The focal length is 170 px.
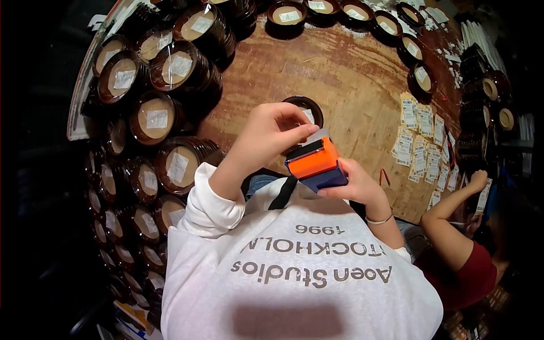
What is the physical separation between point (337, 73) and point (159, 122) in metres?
0.602

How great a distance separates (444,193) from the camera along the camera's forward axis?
0.575 meters

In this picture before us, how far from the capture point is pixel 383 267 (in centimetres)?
18.1

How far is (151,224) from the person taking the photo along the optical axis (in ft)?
1.456

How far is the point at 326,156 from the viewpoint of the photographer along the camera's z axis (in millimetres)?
204

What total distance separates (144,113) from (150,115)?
0.068 ft

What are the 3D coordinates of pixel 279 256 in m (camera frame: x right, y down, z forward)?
(-0.002, 0.108, 0.203)

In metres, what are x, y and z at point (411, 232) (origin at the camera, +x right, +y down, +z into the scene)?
(0.530, 0.246, 0.523)

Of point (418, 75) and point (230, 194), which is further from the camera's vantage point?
point (418, 75)

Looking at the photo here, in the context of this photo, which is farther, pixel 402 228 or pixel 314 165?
pixel 402 228

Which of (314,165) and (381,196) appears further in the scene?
(381,196)

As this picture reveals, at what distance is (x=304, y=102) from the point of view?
475mm

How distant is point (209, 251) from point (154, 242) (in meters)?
0.395

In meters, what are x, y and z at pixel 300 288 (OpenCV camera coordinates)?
(0.023, 0.134, 0.166)

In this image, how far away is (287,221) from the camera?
0.896 feet

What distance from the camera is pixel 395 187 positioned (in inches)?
23.22

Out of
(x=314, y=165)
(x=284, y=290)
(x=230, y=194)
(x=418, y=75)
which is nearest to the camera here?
(x=284, y=290)

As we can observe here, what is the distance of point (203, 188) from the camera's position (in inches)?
8.68

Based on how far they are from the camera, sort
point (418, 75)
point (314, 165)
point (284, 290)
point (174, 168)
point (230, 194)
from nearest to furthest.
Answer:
point (284, 290) < point (314, 165) < point (230, 194) < point (174, 168) < point (418, 75)

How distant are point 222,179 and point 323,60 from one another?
1.860ft

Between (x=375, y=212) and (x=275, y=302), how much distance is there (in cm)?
22.9

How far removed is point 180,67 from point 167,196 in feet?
1.140

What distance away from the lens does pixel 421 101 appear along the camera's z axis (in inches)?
20.65
